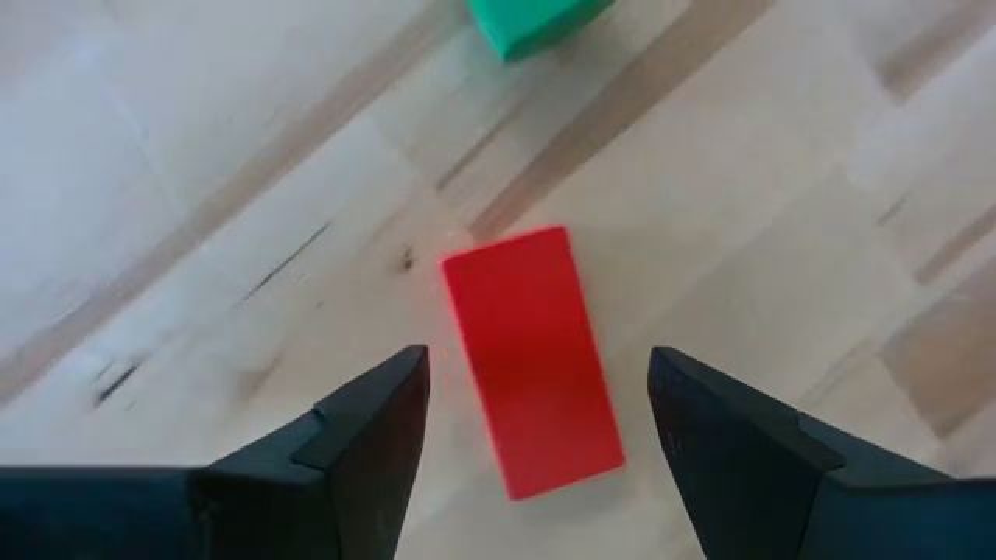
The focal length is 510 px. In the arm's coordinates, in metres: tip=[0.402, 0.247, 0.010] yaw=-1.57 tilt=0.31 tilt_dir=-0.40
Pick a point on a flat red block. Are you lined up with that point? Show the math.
Flat red block: pixel (533, 361)
Going straight down, the gripper lands at: (539, 363)
Error right in the image ≈ -0.002 m
Error up in the image ≈ 0.000 m
Image right, in the arm's axes = (cos(yaw), sin(yaw)) = (cos(-1.57), sin(-1.57)) = (0.001, -1.000)
Image up, in the arm's axes = (-sin(yaw), cos(yaw)) = (1.000, 0.001)
Move = error right × image right + error up × image up = -0.002 × (0.001, -1.000) + 0.000 × (1.000, 0.001) = (0.000, 0.002) m
Target = tip + move = (0.402, 0.247) + (0.000, 0.002) = (0.402, 0.249) m
Length of the move = √(0.000² + 0.002²) = 0.002 m
Lined up (within 0.02 m)? 0.002 < 0.02, so yes
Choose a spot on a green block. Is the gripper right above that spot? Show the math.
Green block: pixel (529, 24)
Going straight down, the gripper lands at: (539, 363)
Error right in the image ≈ -0.004 m
Error up in the image ≈ 0.073 m
Image right, in the arm's axes = (cos(yaw), sin(yaw)) = (cos(-1.57), sin(-1.57)) = (0.001, -1.000)
Image up, in the arm's axes = (-sin(yaw), cos(yaw)) = (1.000, 0.001)
Move = error right × image right + error up × image up = -0.004 × (0.001, -1.000) + 0.073 × (1.000, 0.001) = (0.073, 0.004) m
Target = tip + move = (0.402, 0.247) + (0.073, 0.004) = (0.475, 0.251) m
Length of the move = √(0.073² + 0.004²) = 0.073 m
Lined up (within 0.02 m)? 0.073 ≥ 0.02, so no
